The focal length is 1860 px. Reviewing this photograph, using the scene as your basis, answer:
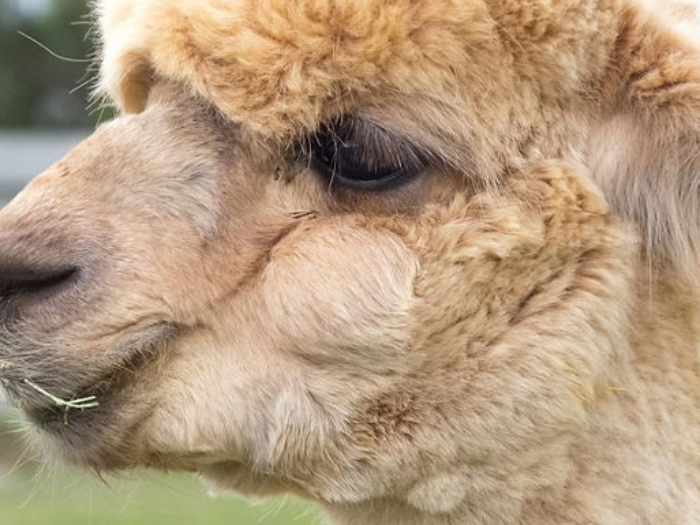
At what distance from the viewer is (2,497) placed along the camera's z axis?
857 centimetres

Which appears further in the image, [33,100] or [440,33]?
[33,100]

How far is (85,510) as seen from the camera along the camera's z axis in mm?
8641

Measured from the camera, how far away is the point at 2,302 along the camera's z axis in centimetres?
253

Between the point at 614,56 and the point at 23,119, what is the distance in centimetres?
1637

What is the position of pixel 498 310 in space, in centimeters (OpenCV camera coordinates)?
(20, 6, 254)

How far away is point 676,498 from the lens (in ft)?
8.67

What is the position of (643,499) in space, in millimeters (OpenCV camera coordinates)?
(408, 329, 2611)

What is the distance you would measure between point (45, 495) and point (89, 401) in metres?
6.13

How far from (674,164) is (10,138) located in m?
7.60

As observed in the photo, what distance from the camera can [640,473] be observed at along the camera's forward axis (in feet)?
8.57

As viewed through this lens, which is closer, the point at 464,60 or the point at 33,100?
the point at 464,60

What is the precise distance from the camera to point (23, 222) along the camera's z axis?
250 cm

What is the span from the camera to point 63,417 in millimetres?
2558

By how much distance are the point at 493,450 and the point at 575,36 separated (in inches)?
23.4

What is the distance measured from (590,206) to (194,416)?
619mm

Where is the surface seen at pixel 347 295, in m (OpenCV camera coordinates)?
(0.00, 0.04, 2.50)

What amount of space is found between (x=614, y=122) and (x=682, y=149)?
12cm

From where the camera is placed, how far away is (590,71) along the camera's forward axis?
8.70 ft

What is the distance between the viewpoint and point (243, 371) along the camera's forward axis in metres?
2.55
